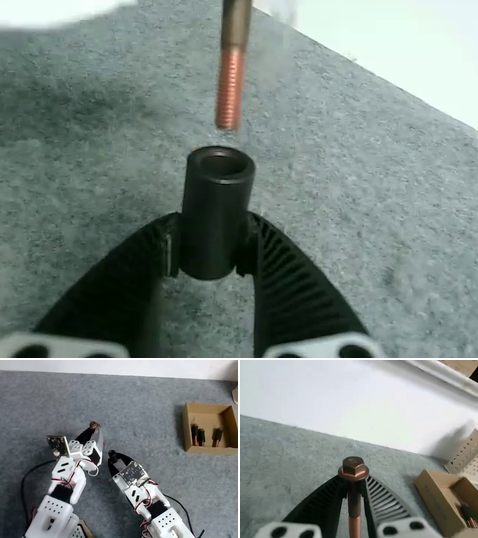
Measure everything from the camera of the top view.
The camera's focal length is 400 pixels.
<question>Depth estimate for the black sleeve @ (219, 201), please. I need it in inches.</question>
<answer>4.2 in</answer>
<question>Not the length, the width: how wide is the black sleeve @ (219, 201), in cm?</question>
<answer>1.9 cm</answer>
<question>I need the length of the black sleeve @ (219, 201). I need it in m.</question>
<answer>0.040 m</answer>
